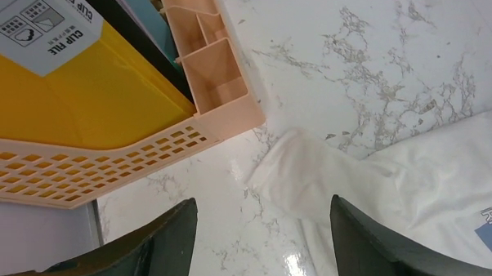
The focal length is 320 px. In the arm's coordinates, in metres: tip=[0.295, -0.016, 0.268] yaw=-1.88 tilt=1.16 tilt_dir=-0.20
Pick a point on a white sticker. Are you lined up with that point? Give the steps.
White sticker: at (50, 24)
Where the gripper would land if it went straight down: (314, 234)
Offset right in the image ≈ -0.139 m
Offset up in the image ≈ 0.120 m
Image right, in the arm's axes = (cos(yaw), sin(yaw)) = (cos(-1.88), sin(-1.88)) = (-0.304, -0.953)
Image up, in the arm's axes = (-sin(yaw), cos(yaw)) = (0.953, -0.304)
Move = offset right × image right + offset up × image up = -0.139 × (-0.304, -0.953) + 0.120 × (0.953, -0.304) = (0.157, 0.096) m
New position = tip + move = (0.295, -0.016) + (0.157, 0.096) = (0.452, 0.080) m
Length of the move = √(0.157² + 0.096²) = 0.184 m
Lined up (within 0.02 m)? 0.184 ≥ 0.02, so no
